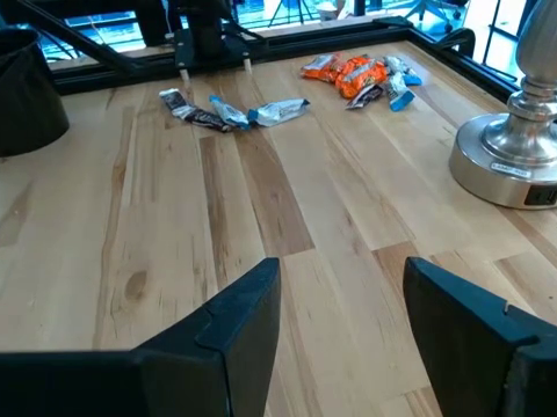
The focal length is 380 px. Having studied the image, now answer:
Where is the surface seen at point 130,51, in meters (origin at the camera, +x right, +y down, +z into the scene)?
(-0.288, -0.309, 0.762)

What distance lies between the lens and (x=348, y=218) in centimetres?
35.4

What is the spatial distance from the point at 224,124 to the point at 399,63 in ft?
0.973

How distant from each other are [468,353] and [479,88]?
22.21 inches

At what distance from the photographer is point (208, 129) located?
51.0 centimetres

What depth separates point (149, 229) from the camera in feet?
1.223

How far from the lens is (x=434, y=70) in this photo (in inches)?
23.12

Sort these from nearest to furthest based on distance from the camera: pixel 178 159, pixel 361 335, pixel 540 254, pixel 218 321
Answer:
1. pixel 218 321
2. pixel 361 335
3. pixel 540 254
4. pixel 178 159

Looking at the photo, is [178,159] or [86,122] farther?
[86,122]

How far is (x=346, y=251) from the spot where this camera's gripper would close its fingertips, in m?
0.220

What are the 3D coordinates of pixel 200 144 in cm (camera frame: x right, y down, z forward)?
(-9.7, -8.1, 48.4)

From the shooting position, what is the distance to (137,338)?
0.934 feet

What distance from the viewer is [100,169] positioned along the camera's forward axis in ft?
1.520

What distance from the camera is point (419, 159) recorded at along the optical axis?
412mm

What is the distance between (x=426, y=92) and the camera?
532mm

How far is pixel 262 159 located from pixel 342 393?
27.8 centimetres

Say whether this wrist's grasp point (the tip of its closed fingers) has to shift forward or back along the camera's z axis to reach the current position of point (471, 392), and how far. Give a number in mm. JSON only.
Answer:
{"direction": "back", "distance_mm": 41}

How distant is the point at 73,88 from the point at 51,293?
0.435 m

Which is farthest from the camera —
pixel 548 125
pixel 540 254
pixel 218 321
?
pixel 548 125

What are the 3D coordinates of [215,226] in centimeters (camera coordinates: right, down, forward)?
(-5.9, 1.7, 36.7)

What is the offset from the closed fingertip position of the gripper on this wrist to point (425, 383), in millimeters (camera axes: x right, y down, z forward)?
(74, 95, 125)

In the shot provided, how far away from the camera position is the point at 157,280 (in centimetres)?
32.4

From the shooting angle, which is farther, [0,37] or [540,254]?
[0,37]

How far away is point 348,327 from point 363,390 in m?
0.046

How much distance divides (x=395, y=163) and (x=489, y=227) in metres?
0.125

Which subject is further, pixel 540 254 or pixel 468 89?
pixel 468 89

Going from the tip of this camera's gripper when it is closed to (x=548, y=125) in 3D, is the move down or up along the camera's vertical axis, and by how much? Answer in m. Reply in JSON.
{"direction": "up", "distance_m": 0.096}
